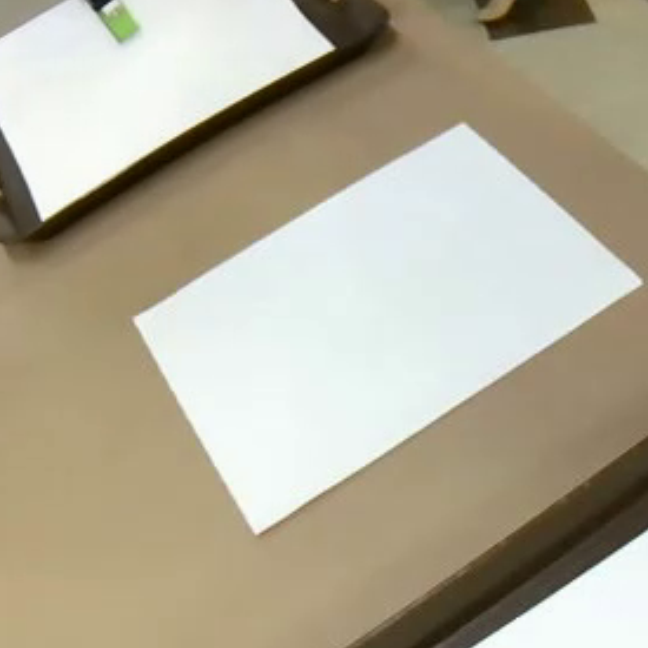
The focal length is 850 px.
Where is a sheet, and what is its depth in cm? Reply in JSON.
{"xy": [324, 345], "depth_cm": 55.8}
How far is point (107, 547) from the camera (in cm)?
50.8
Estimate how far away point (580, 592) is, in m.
0.447
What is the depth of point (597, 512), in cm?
45.8
